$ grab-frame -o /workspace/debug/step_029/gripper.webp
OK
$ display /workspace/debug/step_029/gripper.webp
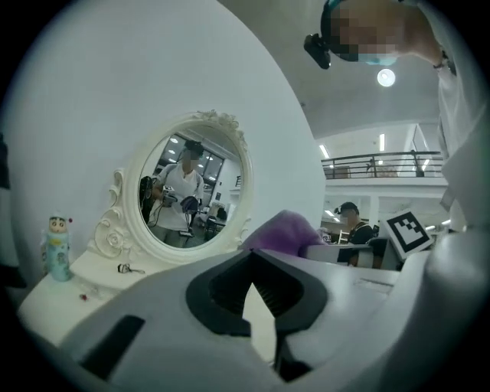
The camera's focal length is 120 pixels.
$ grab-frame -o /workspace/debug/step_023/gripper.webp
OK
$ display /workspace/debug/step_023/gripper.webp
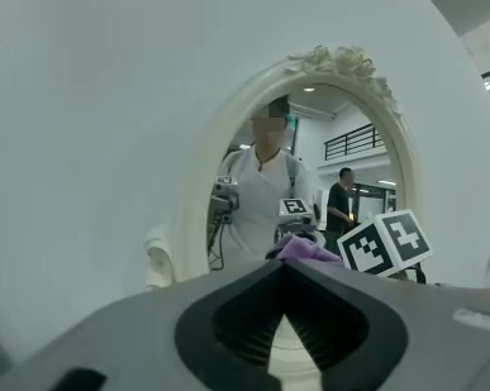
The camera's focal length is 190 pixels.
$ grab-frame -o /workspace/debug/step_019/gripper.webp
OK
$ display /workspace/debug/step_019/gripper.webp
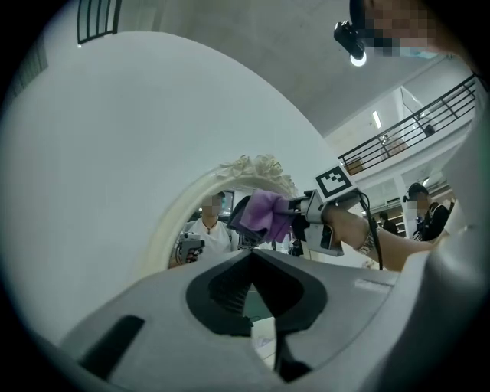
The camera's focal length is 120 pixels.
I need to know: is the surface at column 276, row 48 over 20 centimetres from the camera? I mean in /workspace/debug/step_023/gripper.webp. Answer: yes
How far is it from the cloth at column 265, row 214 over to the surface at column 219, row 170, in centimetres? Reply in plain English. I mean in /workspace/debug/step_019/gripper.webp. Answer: Measured point to point, the cloth at column 265, row 214 and the surface at column 219, row 170 are 15.7 centimetres apart.
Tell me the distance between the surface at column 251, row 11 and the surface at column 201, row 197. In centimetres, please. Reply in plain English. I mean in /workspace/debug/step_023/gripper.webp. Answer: Taking depth into account, the surface at column 251, row 11 and the surface at column 201, row 197 are 38.2 centimetres apart.
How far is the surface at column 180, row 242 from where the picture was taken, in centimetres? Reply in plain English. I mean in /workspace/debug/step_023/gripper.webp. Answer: Looking through the camera, the surface at column 180, row 242 is about 28.6 centimetres away.
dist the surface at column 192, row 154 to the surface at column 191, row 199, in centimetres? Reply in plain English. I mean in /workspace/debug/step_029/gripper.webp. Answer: As the crow flies, the surface at column 192, row 154 to the surface at column 191, row 199 is 20.1 centimetres.
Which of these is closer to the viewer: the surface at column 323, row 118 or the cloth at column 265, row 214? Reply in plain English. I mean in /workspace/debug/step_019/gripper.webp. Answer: Of the two, the surface at column 323, row 118 and the cloth at column 265, row 214, the one nearest the camera is the cloth at column 265, row 214.
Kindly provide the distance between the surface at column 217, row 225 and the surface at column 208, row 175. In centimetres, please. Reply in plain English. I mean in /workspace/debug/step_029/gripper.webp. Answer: The actual distance between the surface at column 217, row 225 and the surface at column 208, row 175 is close to 24.9 centimetres.
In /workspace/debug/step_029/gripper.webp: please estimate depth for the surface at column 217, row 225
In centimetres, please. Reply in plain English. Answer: The estimated depth of the surface at column 217, row 225 from the camera is 56.0 centimetres.
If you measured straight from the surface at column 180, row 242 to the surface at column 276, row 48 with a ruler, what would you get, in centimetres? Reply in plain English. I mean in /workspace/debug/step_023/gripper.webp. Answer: A straight line from the surface at column 180, row 242 to the surface at column 276, row 48 would be 37.7 centimetres long.
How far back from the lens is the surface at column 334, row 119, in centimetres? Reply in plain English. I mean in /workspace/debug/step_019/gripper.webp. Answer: The surface at column 334, row 119 sits 324.8 centimetres from the camera.
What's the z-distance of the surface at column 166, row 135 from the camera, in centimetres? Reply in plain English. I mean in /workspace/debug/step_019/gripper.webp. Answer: Looking through the camera, the surface at column 166, row 135 is about 23.9 centimetres away.
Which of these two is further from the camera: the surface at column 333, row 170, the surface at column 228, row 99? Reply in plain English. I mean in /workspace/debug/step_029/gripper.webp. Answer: Out of the surface at column 333, row 170 and the surface at column 228, row 99, the one further from the camera is the surface at column 333, row 170.
